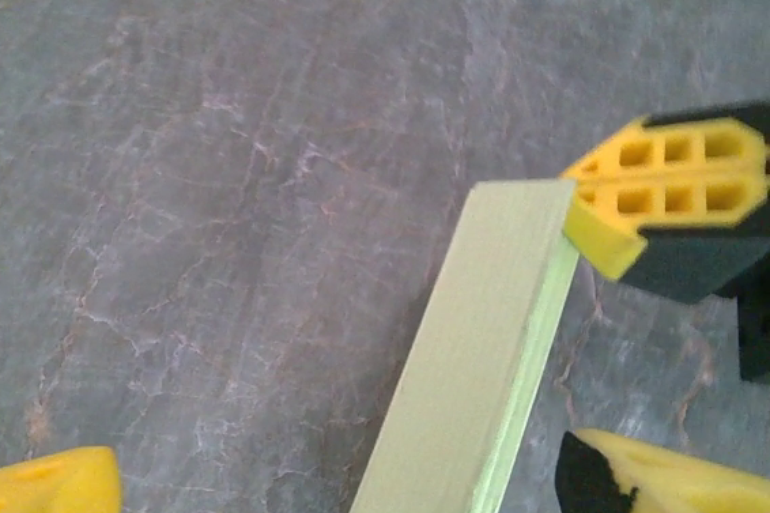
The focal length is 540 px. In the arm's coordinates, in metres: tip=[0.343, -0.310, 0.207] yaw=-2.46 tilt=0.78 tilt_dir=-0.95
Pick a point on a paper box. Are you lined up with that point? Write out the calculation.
Paper box: at (465, 381)
Spot straight below the gripper: (319, 448)
Offset right in the image ≈ 0.046 m
Offset up in the image ≈ 0.022 m
Image right, in the arm's axes = (cos(yaw), sin(yaw)) = (cos(-2.46), sin(-2.46)) = (-0.777, -0.630)
Image up, in the arm's axes = (-sin(yaw), cos(yaw)) = (0.630, -0.777)
Move = offset right · image right + offset up · image up = 0.046 · (-0.777, -0.630) + 0.022 · (0.630, -0.777) = (-0.022, -0.046) m
Goal = tip + move = (0.343, -0.310) + (-0.022, -0.046) = (0.321, -0.356) m
Distance to move = √((-0.022)² + (-0.046)²) = 0.051 m
Lined up (within 0.02 m)? 0.051 ≥ 0.02, so no
